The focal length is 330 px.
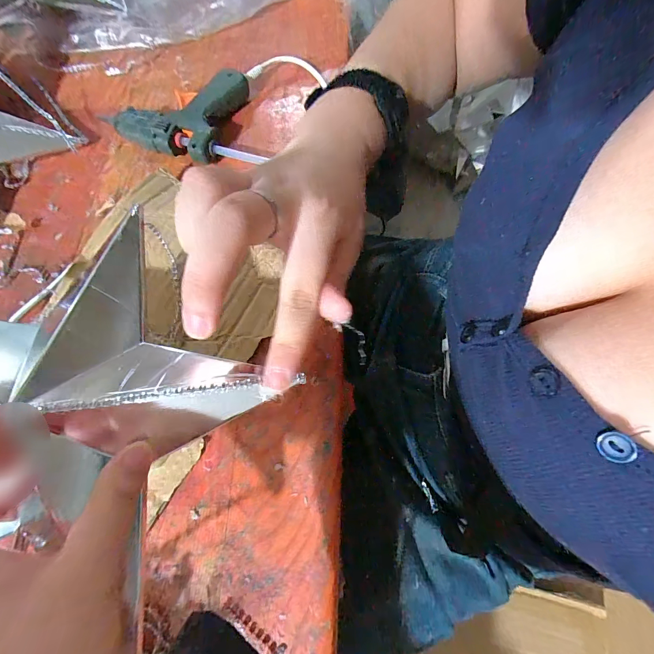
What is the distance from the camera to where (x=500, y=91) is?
26.4 centimetres

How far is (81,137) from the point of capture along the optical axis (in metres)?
0.35

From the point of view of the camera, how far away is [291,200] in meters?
0.15

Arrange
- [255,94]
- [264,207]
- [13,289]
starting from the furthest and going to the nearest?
[255,94] > [13,289] > [264,207]

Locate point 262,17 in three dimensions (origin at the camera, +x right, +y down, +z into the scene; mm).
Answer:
(-77, -366, 386)

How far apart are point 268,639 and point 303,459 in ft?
0.37

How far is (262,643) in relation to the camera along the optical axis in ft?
0.70

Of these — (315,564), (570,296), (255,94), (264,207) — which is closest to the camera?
(264,207)

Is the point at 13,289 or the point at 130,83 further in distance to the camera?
the point at 130,83

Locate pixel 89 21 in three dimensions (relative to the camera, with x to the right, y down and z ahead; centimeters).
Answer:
(-27.1, -34.9, 37.2)

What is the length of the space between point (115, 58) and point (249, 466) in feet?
1.57

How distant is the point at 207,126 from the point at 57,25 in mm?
242

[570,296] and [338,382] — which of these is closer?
[570,296]

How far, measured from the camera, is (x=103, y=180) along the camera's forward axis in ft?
1.11

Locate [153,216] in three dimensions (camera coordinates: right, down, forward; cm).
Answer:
(-15.6, -9.9, 29.3)

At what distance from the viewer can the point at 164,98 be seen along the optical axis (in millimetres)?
375

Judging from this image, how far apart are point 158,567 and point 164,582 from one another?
0.034 ft

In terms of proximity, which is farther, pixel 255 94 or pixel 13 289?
pixel 255 94

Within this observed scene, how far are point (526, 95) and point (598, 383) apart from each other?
0.25 meters

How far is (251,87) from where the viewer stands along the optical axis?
359mm

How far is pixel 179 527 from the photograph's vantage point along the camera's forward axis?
0.779 feet

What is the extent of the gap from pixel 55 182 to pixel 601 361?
47.4 centimetres

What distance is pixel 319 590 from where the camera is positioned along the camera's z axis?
0.718ft
